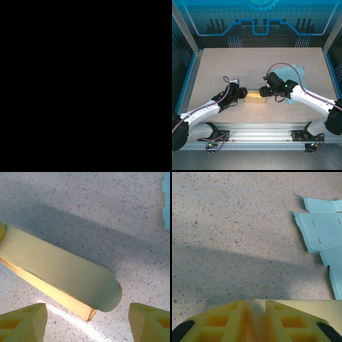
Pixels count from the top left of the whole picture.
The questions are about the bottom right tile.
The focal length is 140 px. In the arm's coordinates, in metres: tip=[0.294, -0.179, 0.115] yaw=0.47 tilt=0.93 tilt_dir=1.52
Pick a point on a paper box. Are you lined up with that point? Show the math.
Paper box: pixel (331, 230)
Where the gripper would land if it went straight down: (255, 307)
Offset right in the picture ≈ 0.320 m
Offset up in the picture ≈ 0.190 m
Picture right, in the arm's axes = (cos(yaw), sin(yaw)) = (cos(0.47), sin(0.47)) = (0.892, 0.453)
Picture up, in the arm's axes = (-sin(yaw), cos(yaw)) = (-0.453, 0.892)
Move = offset right × picture right + offset up × picture up = 0.320 × (0.892, 0.453) + 0.190 × (-0.453, 0.892) = (0.199, 0.314) m
Goal = tip + move = (0.294, -0.179) + (0.199, 0.314) = (0.493, 0.135) m
Length of the move = √(0.199² + 0.314²) = 0.372 m
Lined up (within 0.02 m)? 0.372 ≥ 0.02, so no
